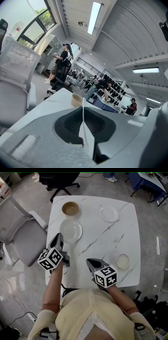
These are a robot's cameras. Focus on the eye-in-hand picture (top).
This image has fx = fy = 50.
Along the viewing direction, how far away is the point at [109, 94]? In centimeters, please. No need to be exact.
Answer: roughly 277 cm
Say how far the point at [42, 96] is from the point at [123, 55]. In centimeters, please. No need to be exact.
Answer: roughly 346 cm
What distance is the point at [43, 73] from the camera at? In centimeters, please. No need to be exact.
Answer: roughly 209 cm
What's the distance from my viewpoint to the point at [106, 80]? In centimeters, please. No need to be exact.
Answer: roughly 257 cm
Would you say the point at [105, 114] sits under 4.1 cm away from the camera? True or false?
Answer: false
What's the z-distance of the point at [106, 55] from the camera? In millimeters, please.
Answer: roughly 2603 mm
